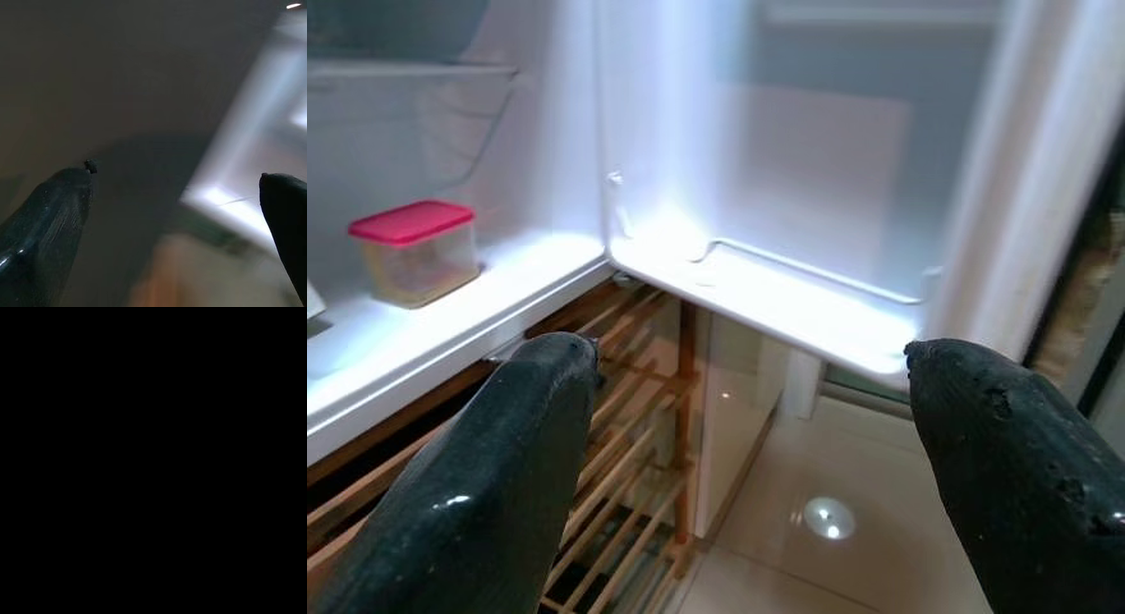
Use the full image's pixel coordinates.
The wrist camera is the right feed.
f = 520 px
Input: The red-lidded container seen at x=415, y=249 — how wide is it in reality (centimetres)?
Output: Looks like 9.2 centimetres.
